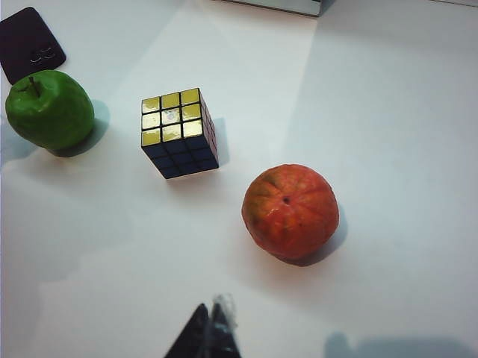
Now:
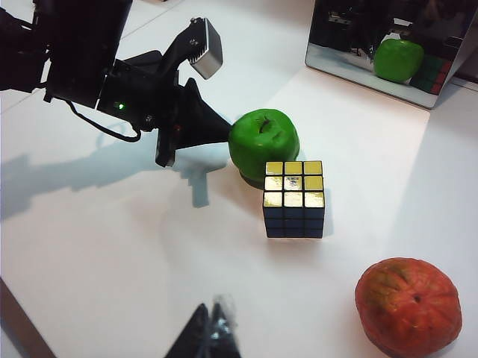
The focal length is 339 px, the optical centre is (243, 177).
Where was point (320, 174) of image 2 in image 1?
[198, 102]
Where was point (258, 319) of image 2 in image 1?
[162, 258]
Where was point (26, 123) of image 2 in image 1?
out of view
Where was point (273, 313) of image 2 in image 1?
[176, 249]
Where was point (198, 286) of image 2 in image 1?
[100, 241]
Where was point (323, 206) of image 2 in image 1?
[201, 133]
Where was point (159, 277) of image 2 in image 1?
[59, 242]
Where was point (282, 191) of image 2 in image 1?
[160, 126]
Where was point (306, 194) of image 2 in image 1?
[185, 124]
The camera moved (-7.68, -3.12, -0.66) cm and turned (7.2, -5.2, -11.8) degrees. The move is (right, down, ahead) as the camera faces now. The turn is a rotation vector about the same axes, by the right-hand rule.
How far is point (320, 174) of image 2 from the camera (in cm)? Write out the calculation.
Same point in image 1: (198, 102)
Lens distortion: small
Corrected for the turn = (198, 102) rotated by (-7.2, 5.2, 11.8) degrees = (241, 142)
Parallax in x = 241 − 320 = -79 px
Pixels from centre = 241 − 243 = -2 px
Depth = (focal length × move right − pixels from centre × move ahead) / parallax = (339 × (-7.68) − (-2) × (-0.66)) / (-79) = (-2603.52 − 1.32) / (-79) = -2604.84 / (-79) = 33.0 cm
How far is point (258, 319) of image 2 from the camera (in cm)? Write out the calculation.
Same point in image 1: (162, 258)
Lens distortion: small
Corrected for the turn = (162, 258) rotated by (-7.2, 5.2, 11.8) degrees = (172, 287)
Parallax in x = 172 − 258 = -86 px
Pixels from centre = 172 − 243 = -71 px
Depth = (focal length × move right − pixels from centre × move ahead) / parallax = (339 × (-7.68) − (-71) × (-0.66)) / (-86) = (-2603.52 − 46.86) / (-86) = -2650.38 / (-86) = 30.8 cm
